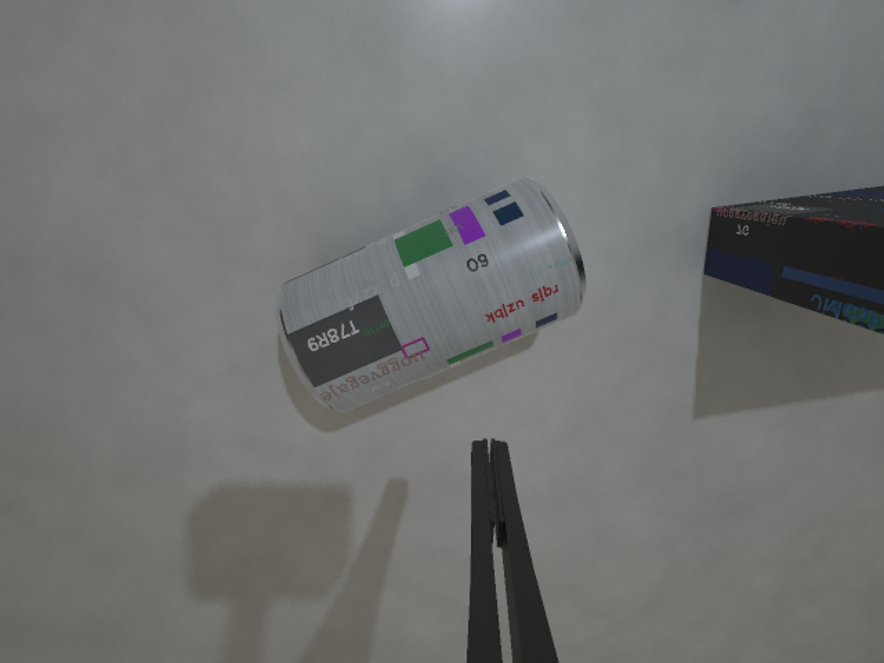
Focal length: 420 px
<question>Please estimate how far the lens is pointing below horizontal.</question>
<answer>Approximately 68 degrees.</answer>
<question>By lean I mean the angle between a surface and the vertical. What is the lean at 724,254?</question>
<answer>Approximately 0 degrees.</answer>
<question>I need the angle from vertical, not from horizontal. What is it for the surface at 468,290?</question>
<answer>Approximately 79 degrees.</answer>
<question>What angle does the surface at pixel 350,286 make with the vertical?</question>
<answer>Approximately 42 degrees.</answer>
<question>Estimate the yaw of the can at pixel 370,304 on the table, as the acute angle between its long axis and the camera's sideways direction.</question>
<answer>Approximately 23 degrees.</answer>
